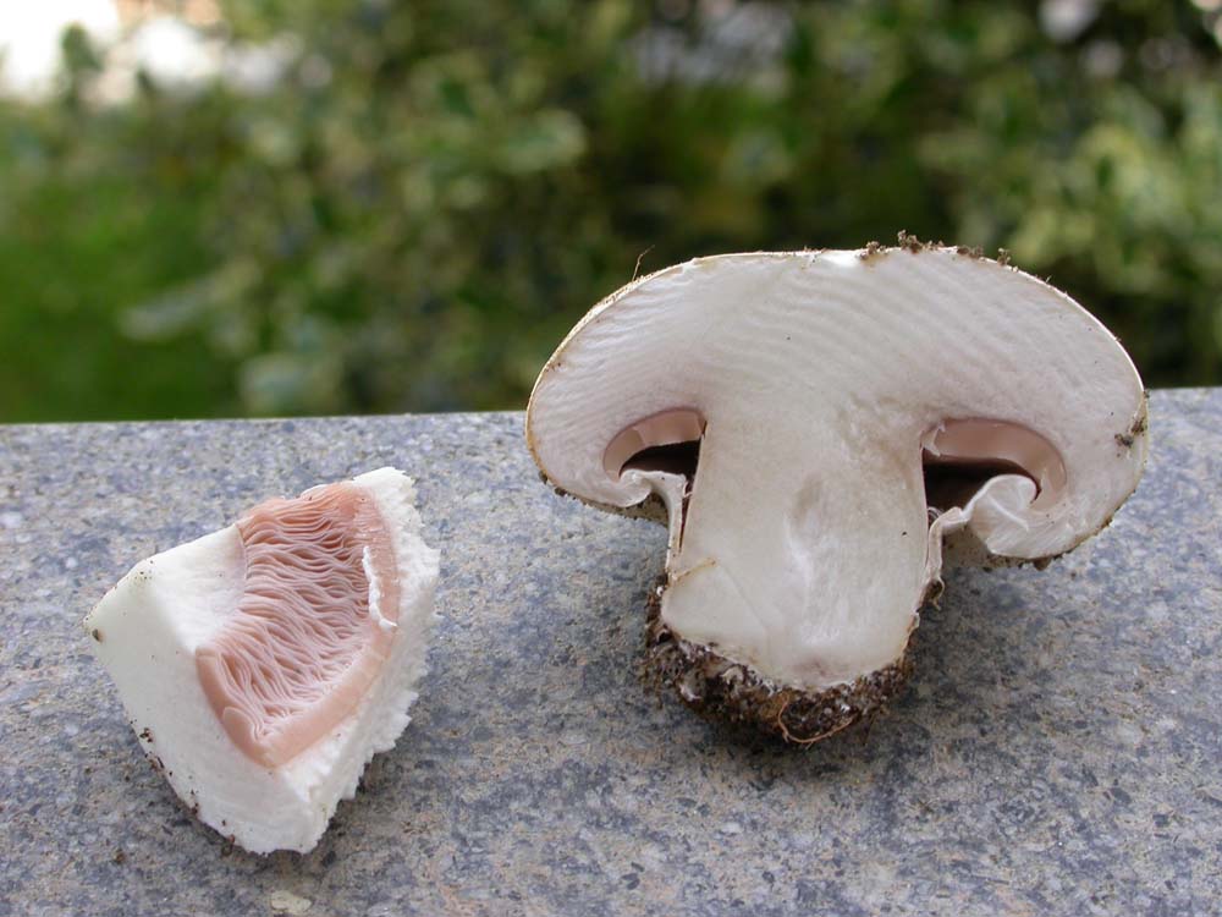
the halved mushroom at (835, 452) depth value	0.265 m
the halved mushroom at (835, 452) width (real)	0.077 m
